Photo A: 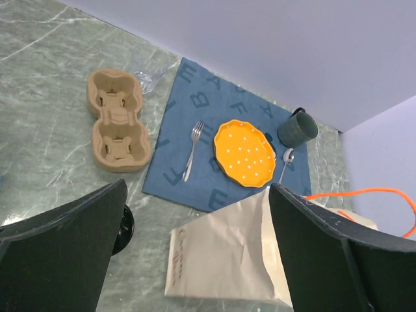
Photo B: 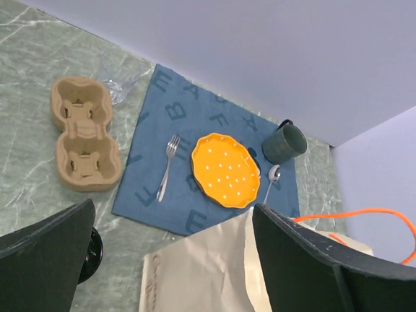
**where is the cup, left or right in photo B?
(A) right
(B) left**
A

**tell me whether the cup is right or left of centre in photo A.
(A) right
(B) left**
A

